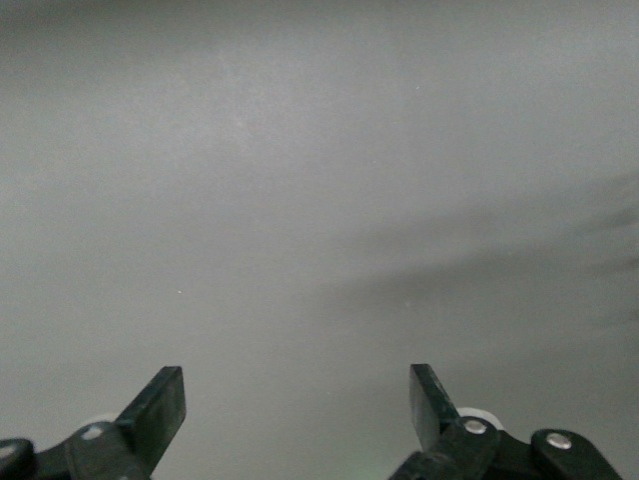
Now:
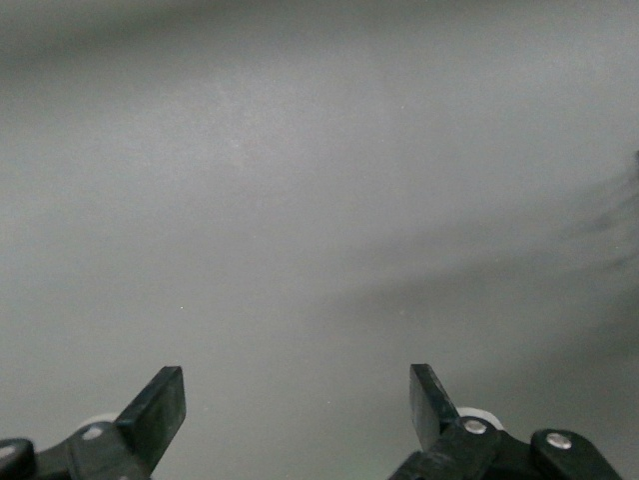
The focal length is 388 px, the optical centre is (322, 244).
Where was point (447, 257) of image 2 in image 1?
[457, 248]
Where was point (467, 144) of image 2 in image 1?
[484, 130]
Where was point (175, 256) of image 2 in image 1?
[173, 238]
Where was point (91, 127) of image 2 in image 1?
[87, 99]
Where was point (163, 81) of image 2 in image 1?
[163, 52]
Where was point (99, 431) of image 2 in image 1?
on the gripper
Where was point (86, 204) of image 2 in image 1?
[81, 181]
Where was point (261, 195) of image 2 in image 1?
[264, 177]
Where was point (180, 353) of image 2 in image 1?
[177, 339]
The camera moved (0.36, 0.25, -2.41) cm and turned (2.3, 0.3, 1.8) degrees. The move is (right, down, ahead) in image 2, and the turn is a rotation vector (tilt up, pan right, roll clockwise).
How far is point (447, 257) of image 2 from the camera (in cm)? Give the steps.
Same point in image 1: (457, 248)
Lens distortion: small
Without the rotation = (457, 248) rotated by (-2.3, -0.3, -1.8) degrees = (455, 259)
Parallax in x = 455 - 447 = 8 px, too small to triangulate
Depth ≈ 55.9 cm
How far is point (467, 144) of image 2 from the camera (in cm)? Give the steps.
Same point in image 1: (484, 130)
Lens distortion: small
Without the rotation = (484, 130) rotated by (-2.3, -0.3, -1.8) degrees = (476, 142)
Parallax in x = 476 - 467 = 9 px, too small to triangulate
Depth ≈ 52.9 cm
